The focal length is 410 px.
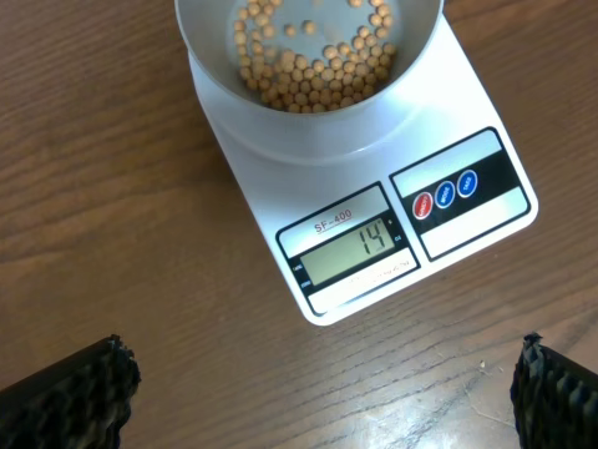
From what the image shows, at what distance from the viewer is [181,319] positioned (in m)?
0.255

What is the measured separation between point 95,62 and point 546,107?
0.293 metres

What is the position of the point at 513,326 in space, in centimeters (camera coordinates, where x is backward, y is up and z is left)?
(-23.4, -6.1, -12.9)

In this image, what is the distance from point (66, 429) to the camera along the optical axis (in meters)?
0.081

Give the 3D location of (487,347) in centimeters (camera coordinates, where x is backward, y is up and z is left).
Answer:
(-23.4, -7.4, -11.3)

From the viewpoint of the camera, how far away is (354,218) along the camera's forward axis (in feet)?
0.754

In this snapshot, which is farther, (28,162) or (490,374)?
(28,162)

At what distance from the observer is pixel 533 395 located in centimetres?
8.7

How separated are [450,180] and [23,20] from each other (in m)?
0.300

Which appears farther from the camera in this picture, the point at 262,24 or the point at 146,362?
the point at 146,362

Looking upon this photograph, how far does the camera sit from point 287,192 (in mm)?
233

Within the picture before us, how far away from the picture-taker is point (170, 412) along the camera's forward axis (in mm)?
251

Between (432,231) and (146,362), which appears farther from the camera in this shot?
(146,362)

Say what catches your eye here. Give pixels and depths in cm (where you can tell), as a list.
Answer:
- scale (262, 187): 23.5 cm
- bowl (298, 119)
- display (349, 243): 23.1 cm
- table (50, 187): 27.1 cm

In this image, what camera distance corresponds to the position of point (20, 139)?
0.906 feet

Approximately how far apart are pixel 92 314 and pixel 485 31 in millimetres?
307

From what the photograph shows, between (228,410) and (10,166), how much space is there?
21.1 centimetres

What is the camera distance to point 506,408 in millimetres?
230
